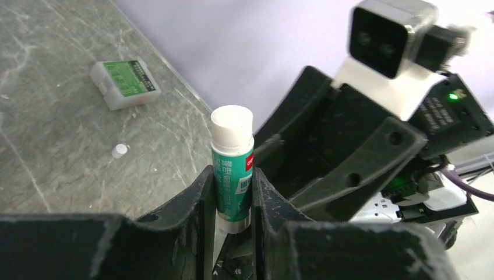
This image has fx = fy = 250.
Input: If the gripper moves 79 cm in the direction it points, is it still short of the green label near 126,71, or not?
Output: no
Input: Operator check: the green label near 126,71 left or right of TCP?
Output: left
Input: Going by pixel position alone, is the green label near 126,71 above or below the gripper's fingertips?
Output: above
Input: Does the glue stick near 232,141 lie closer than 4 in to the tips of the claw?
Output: yes
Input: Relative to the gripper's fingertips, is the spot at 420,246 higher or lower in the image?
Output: lower
